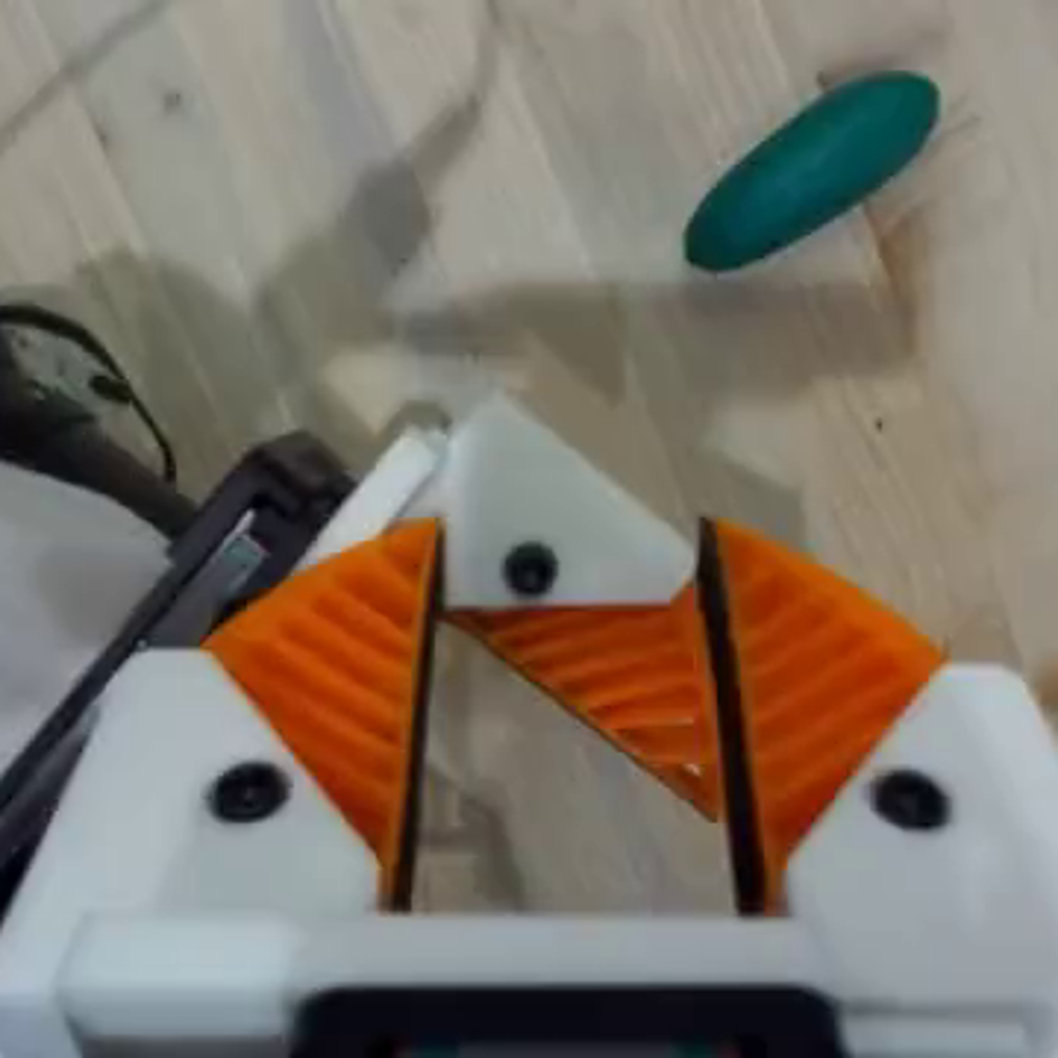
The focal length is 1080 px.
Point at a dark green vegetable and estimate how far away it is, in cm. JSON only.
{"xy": [850, 142], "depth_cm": 33.1}
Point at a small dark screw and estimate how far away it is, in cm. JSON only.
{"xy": [248, 792], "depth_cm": 12.1}
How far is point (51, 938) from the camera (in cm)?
10.2
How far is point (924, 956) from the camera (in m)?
0.102
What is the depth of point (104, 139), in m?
0.363
